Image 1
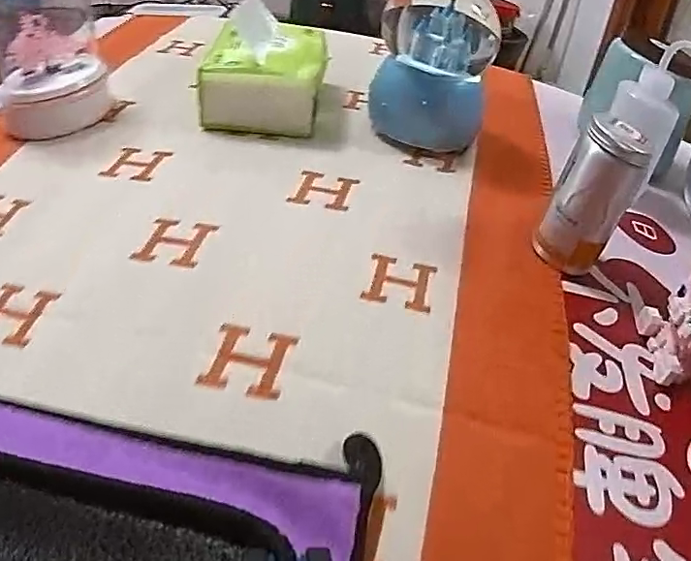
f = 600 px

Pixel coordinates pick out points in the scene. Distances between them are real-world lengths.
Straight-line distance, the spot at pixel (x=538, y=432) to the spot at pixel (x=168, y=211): 28.3 centimeters.
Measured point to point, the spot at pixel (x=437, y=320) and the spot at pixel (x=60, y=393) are 22.2 centimeters apart.
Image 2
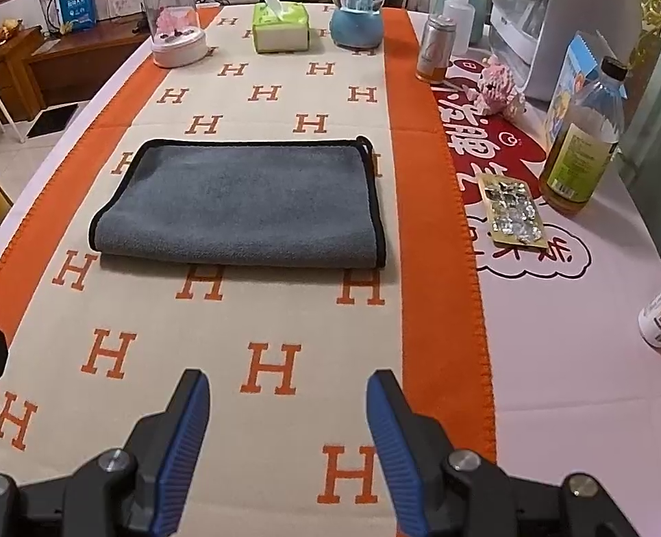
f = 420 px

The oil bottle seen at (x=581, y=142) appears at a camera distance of 39.5 centimeters.
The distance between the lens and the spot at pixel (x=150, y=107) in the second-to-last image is 52.3 centimeters.
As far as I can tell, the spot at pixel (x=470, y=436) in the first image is 30.0 centimeters from the camera.
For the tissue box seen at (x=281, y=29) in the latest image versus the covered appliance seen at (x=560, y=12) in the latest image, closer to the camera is the covered appliance.
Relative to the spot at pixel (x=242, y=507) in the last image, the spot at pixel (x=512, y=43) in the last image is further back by 34.3 centimeters.
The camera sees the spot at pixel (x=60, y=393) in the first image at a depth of 28.2 centimeters.
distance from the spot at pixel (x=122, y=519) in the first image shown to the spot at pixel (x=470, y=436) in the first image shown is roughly 20.3 centimeters
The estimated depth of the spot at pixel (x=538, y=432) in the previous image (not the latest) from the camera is 30.9 centimeters.
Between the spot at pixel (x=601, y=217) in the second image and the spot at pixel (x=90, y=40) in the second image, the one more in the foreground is the spot at pixel (x=601, y=217) in the second image.
